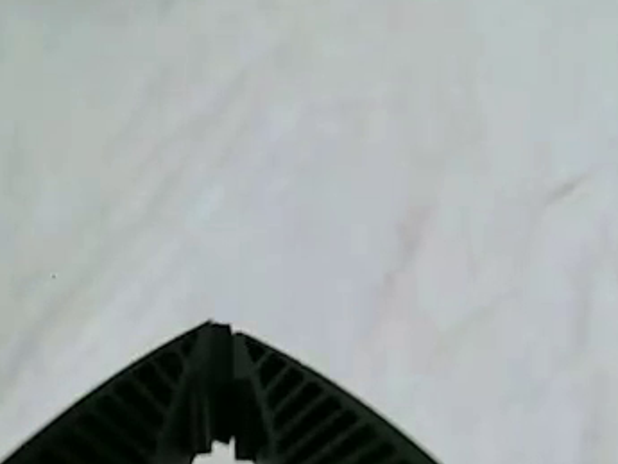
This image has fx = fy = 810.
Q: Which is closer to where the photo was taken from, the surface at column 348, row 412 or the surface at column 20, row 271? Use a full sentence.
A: In the comparison between the surface at column 348, row 412 and the surface at column 20, row 271, the closer to the camera is the surface at column 348, row 412.
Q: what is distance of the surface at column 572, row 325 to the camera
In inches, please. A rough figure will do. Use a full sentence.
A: Measured from the camera, the surface at column 572, row 325 is 9 inches away.
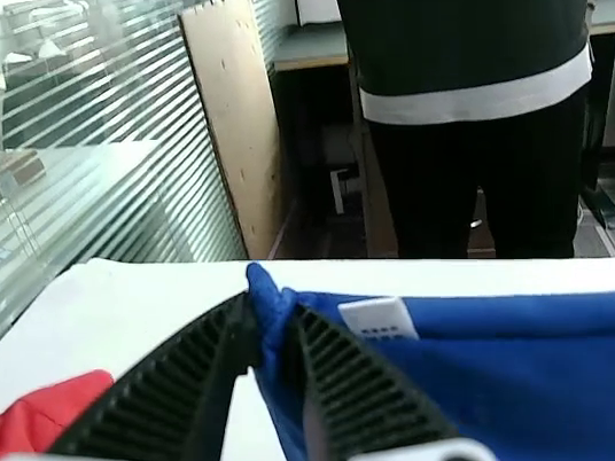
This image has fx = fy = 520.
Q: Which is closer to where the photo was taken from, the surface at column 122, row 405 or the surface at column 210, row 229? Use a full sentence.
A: In the comparison between the surface at column 122, row 405 and the surface at column 210, row 229, the closer to the camera is the surface at column 122, row 405.
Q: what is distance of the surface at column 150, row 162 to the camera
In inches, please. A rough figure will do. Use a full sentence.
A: Measured from the camera, the surface at column 150, row 162 is 43 inches away.
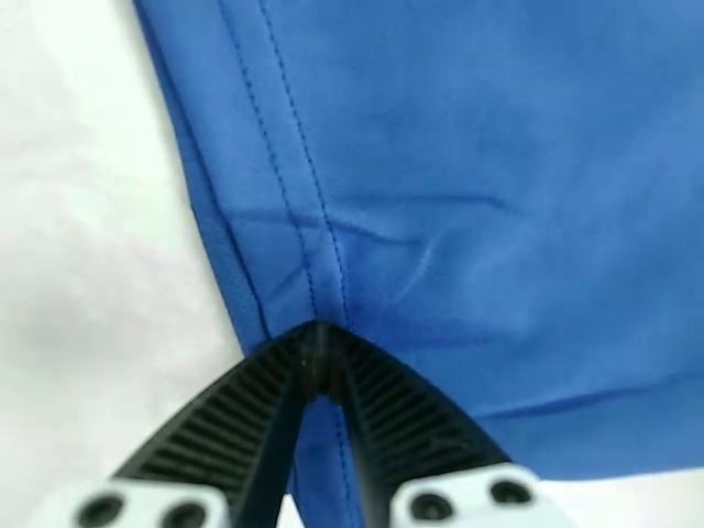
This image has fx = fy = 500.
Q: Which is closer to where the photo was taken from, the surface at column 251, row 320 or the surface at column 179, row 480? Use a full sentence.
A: In the comparison between the surface at column 251, row 320 and the surface at column 179, row 480, the closer to the camera is the surface at column 179, row 480.
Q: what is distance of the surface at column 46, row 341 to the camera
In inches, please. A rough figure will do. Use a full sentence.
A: Measured from the camera, the surface at column 46, row 341 is 5 inches away.
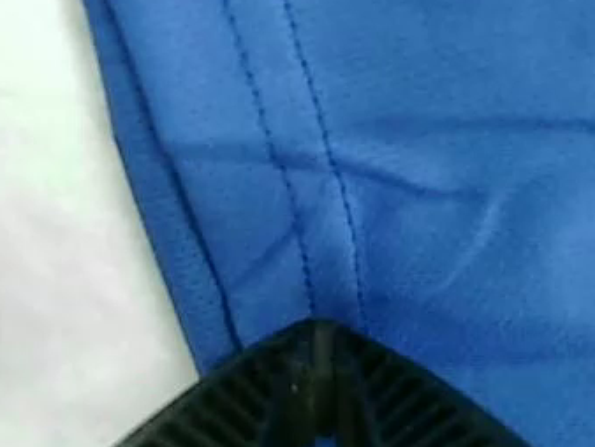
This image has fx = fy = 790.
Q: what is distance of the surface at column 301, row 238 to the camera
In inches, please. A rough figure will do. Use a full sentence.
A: Measured from the camera, the surface at column 301, row 238 is 5 inches away.
